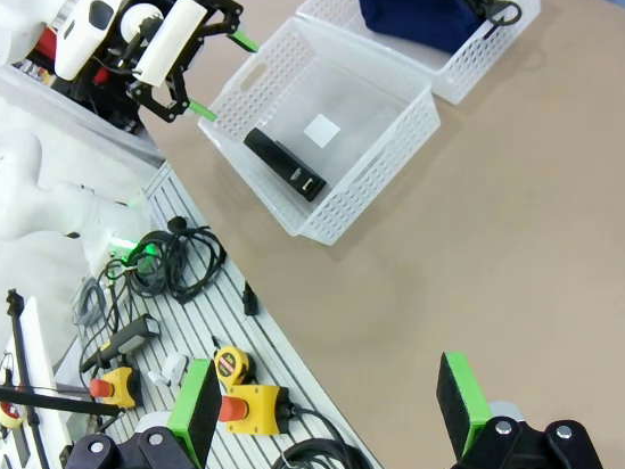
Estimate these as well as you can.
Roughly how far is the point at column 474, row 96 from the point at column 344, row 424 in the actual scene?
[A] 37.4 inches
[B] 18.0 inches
B

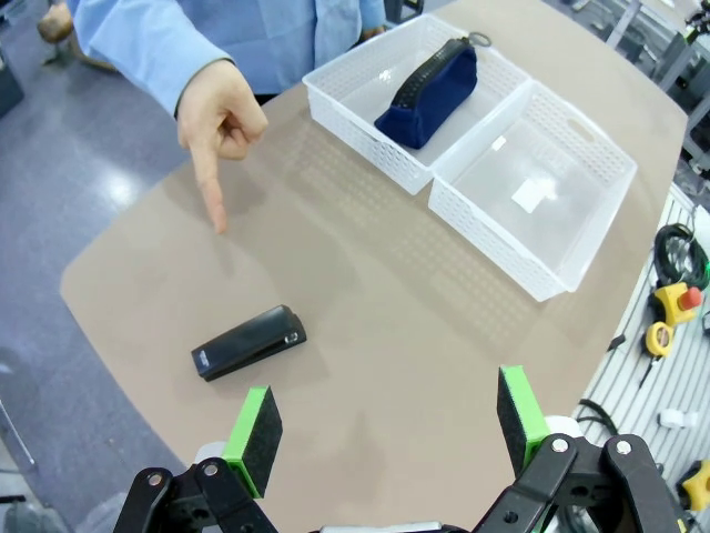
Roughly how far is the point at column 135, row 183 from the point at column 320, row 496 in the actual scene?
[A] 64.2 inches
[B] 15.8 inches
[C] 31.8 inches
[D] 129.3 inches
A

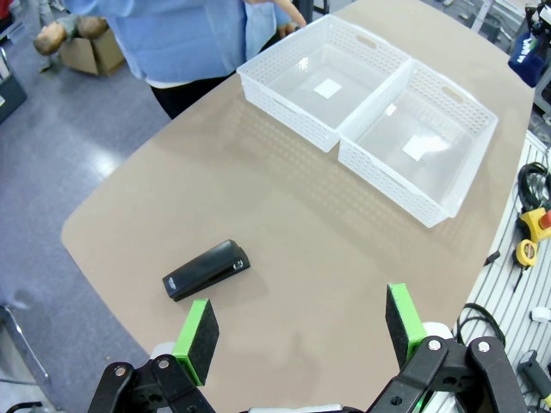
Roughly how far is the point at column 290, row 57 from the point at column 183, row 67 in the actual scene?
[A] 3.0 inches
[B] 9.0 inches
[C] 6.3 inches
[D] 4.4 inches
B

